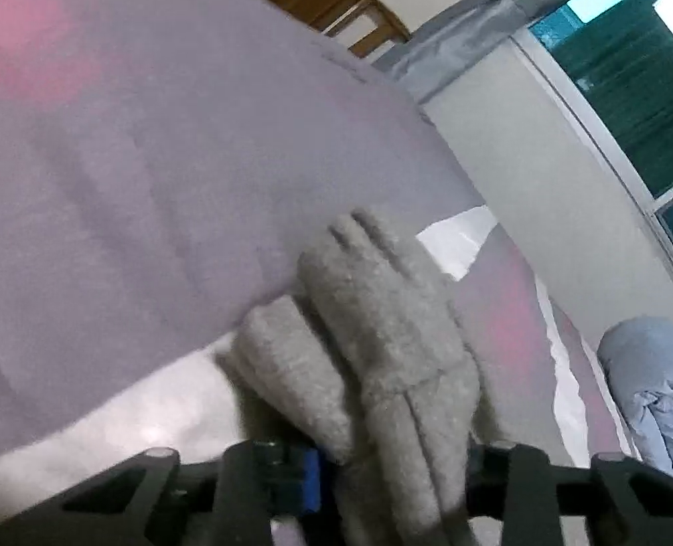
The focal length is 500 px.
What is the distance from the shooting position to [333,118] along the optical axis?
39.1cm

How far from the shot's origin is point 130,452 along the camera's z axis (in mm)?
87

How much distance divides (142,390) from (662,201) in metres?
1.85

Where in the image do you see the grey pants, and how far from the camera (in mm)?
(388,338), 131 mm

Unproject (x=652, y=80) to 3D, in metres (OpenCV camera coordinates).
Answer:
(1.095, -0.710, 1.423)

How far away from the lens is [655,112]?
1445 millimetres

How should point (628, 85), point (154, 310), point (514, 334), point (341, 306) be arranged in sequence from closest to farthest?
point (154, 310) → point (341, 306) → point (514, 334) → point (628, 85)

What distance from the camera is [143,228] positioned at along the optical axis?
0.424 feet

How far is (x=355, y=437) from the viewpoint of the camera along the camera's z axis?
12.0 centimetres

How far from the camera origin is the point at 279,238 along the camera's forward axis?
196 mm

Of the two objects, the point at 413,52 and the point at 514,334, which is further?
the point at 413,52

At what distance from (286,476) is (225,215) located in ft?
0.32

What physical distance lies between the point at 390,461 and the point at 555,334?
0.68 meters

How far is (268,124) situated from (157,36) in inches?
3.13

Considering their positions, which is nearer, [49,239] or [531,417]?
[49,239]

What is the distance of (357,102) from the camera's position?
52.8 cm

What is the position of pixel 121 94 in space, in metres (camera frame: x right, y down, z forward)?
(-0.077, -0.064, 0.158)

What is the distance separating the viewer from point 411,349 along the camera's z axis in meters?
0.13
